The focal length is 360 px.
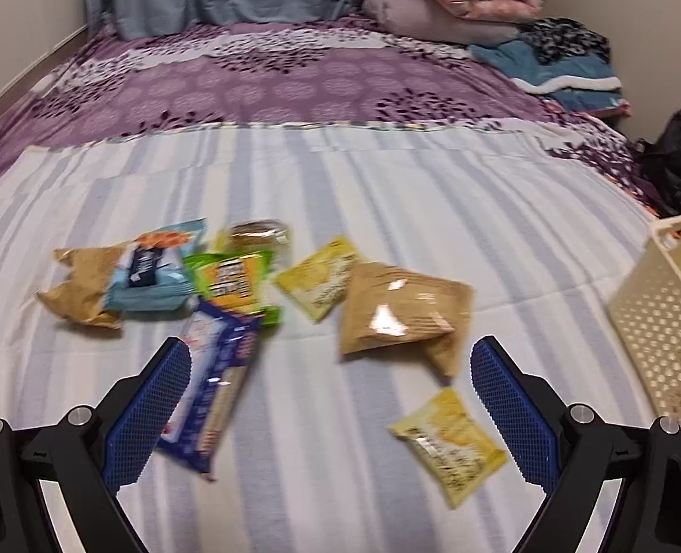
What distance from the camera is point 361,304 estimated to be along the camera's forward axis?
253mm

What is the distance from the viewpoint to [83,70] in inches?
30.22

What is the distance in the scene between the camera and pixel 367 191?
393 mm

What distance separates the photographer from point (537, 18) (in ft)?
3.033

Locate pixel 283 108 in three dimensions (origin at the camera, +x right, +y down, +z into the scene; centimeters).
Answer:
(-11.6, -34.0, 65.6)

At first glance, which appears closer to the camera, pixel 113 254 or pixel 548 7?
pixel 113 254

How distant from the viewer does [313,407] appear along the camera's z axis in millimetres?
231

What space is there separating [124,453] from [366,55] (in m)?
1.101

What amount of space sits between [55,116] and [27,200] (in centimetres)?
46.2

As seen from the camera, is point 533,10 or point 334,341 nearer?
point 334,341

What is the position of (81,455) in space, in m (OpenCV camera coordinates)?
(-0.052, 0.039, 0.052)

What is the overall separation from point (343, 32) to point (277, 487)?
130.8cm

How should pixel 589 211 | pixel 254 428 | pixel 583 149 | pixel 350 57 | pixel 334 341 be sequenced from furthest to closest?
pixel 350 57 > pixel 583 149 > pixel 589 211 > pixel 334 341 > pixel 254 428

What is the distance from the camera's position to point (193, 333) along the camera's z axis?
0.215 metres

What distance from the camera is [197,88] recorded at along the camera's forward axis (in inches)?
27.18

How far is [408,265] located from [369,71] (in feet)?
2.408

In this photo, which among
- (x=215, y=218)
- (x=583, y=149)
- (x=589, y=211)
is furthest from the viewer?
(x=583, y=149)

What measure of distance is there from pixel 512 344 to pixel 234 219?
0.945ft

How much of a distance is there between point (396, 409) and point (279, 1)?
1.421m

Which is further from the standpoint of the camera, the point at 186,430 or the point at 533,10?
the point at 533,10

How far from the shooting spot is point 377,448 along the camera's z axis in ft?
0.709

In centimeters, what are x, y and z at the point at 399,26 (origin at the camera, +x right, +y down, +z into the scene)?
(22.5, -89.4, 104.1)

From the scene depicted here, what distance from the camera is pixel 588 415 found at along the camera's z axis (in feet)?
0.218
